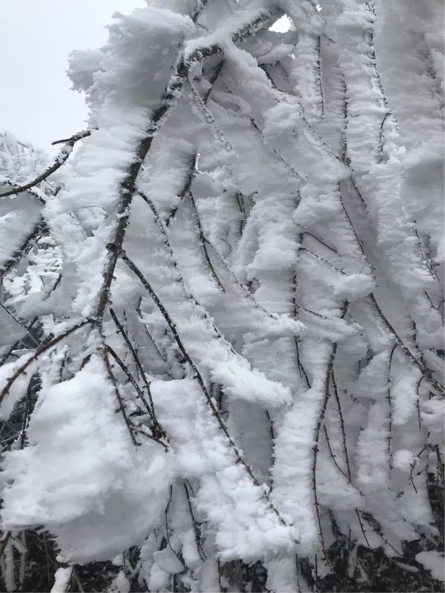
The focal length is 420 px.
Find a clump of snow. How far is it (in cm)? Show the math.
Pixel: (354, 286)
Edges: (333, 291), (374, 283)
Apparent size = sqrt((374 - 333)**2 + (291 - 283)**2) = 42 px
True size ~ 6.5 cm
Depth = focal length * true size / apparent size = 420 * 6.5 / 42 = 65.0 cm
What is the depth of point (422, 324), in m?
0.740
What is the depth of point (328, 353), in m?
0.663
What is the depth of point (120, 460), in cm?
34.9
